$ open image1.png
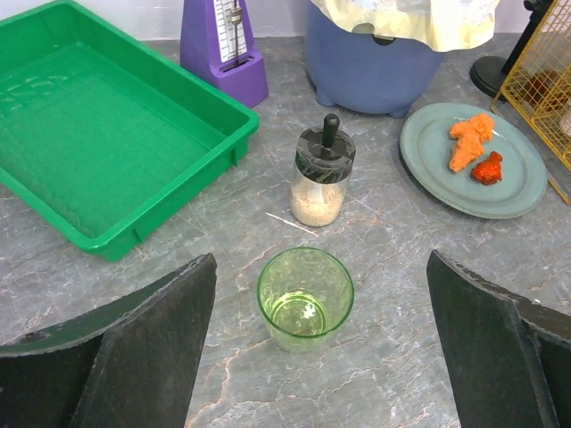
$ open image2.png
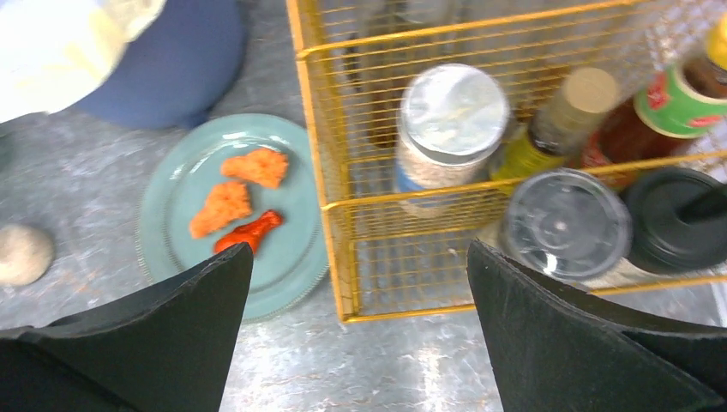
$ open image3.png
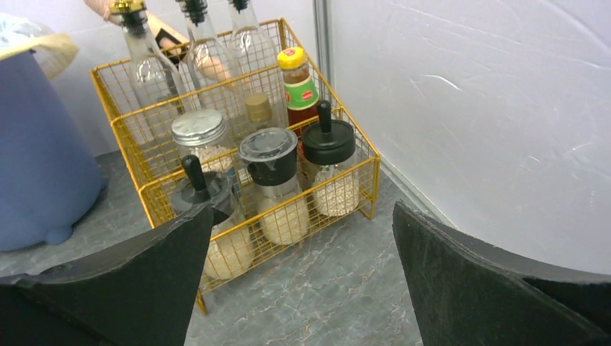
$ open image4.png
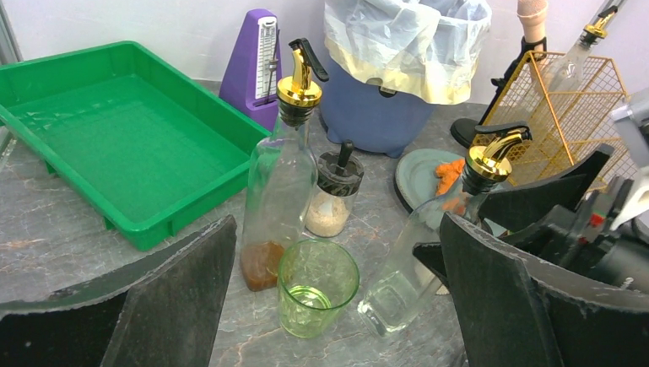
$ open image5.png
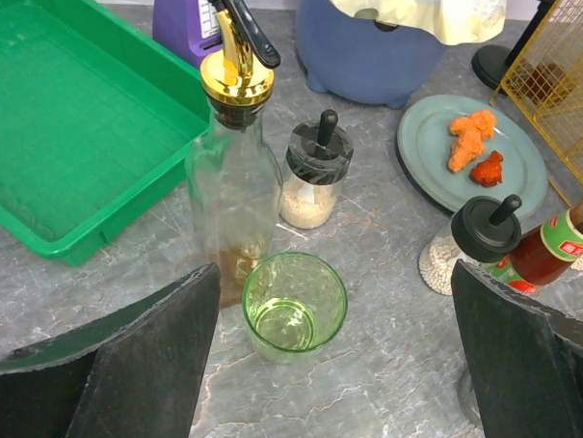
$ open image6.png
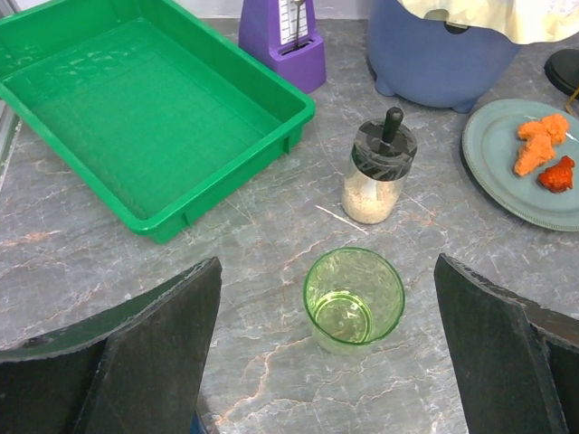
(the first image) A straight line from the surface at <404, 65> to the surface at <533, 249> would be 29.3 centimetres long.
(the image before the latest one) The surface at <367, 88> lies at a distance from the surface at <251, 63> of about 37.0 centimetres.
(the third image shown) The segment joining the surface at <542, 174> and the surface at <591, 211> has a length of 5.1 centimetres.
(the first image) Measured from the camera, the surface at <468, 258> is 45.6 centimetres away.
